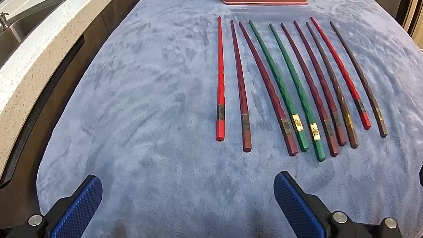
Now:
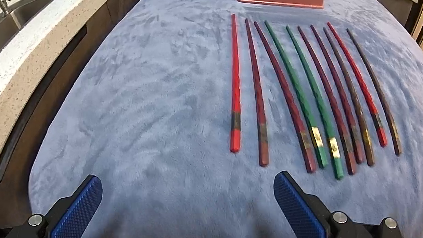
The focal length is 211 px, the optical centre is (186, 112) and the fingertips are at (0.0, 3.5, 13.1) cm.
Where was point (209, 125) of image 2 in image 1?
[197, 118]
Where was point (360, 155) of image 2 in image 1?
[342, 138]
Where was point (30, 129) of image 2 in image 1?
[37, 132]
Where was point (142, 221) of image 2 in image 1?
[140, 206]
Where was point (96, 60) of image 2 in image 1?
[95, 67]
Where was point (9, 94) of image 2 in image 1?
[16, 100]
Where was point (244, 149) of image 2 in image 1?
[229, 138]
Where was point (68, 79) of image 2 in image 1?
[70, 86]
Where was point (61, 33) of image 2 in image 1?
[61, 44]
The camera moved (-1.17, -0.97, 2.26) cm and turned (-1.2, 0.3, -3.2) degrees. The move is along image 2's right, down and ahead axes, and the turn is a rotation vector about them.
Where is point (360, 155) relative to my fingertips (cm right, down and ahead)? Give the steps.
Same point in image 1: (342, 138)
Lens distortion: too large to triangulate
Depth: about 14.6 cm
Right of the camera: about 16.5 cm
Down from the camera: about 4.1 cm
From the fingertips = (right, down, depth) - fingertips = (16.5, 4.1, 14.6) - (0.0, 3.5, 13.1) = (16.5, 0.6, 1.5) cm
Between the fingers? no
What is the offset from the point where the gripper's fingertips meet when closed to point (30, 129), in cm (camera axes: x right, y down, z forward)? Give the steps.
Same point in image 1: (37, 132)
Lens distortion: noticeable, but triangulation still works here
Corrected for the turn = (37, 132) rotated by (1.2, -0.3, 3.2) degrees = (35, 119)
Disparity in y = 119 - 129 = -10 px
Pixels from centre = 119 - 112 = 7 px
Depth = (focal length * move down - pixels from centre * move ahead) / disparity = (211 * (-0.97) - 7 * 2.26) / (-10) = (-204.67 - 15.82) / (-10) = -220.49 / (-10) = 22.0 cm
Right of the camera: about -20.2 cm
Down from the camera: about 2.2 cm
From the fingertips = (right, down, depth) - fingertips = (-20.2, 2.2, 22.0) - (0.0, 3.5, 13.1) = (-20.2, -1.3, 8.9) cm
Between the fingers? no
